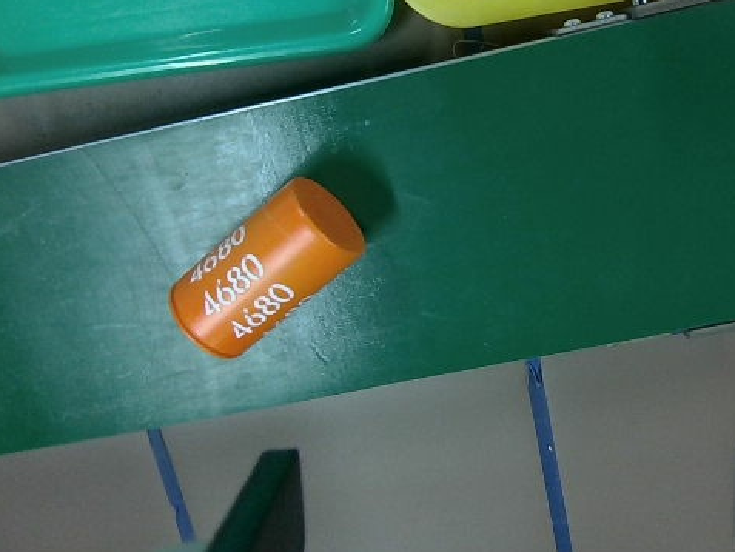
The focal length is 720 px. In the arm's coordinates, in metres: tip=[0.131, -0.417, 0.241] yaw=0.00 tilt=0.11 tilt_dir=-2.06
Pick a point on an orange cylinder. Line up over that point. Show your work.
Orange cylinder: pixel (302, 238)
Where the gripper would land: (507, 245)
Offset right in the picture ≈ -0.088 m
Offset up in the picture ≈ 0.014 m
Picture right, in the arm's axes = (cos(yaw), sin(yaw)) = (cos(0.00), sin(0.00)) = (1.000, 0.000)
Picture up, in the arm's axes = (-sin(yaw), cos(yaw)) = (0.000, 1.000)
Move = offset right · picture right + offset up · picture up = -0.088 · (1.000, 0.000) + 0.014 · (0.000, 1.000) = (-0.088, 0.014) m
Target = tip + move = (0.131, -0.417) + (-0.088, 0.014) = (0.043, -0.403) m
Length of the move = √((-0.088)² + 0.014²) = 0.089 m
Lined up to begin with (within 0.02 m)? 0.089 ≥ 0.02, so no
